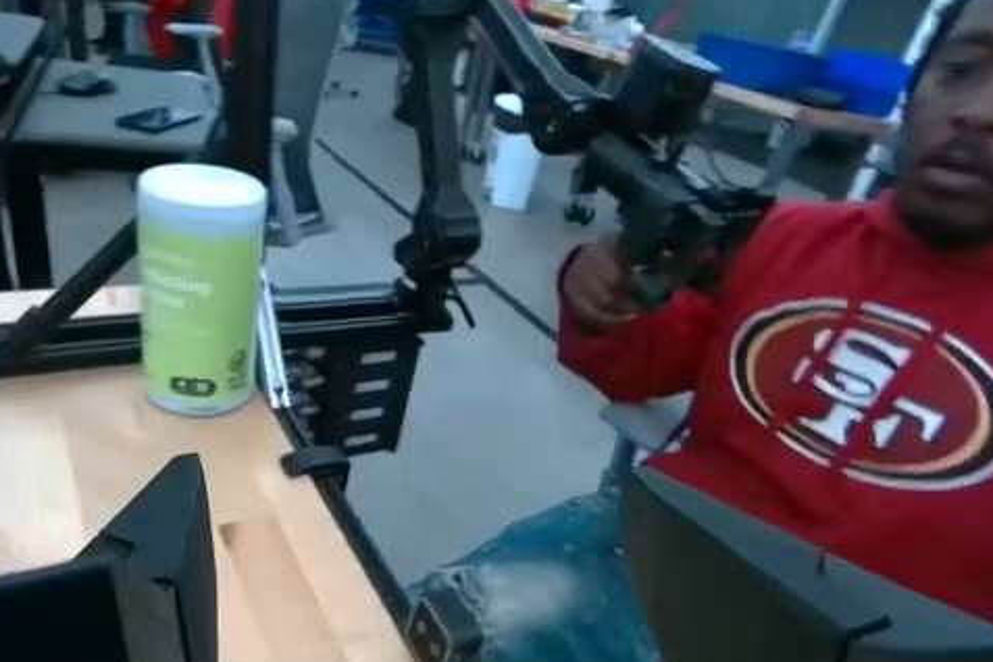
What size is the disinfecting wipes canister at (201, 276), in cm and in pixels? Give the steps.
Actual size: about 23.1 cm
Edge pixels: (201, 165), (201, 415)
Apparent size = 415 - 165 = 250 px
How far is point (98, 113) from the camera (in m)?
1.224
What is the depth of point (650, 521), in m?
0.095
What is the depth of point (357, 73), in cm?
640.6
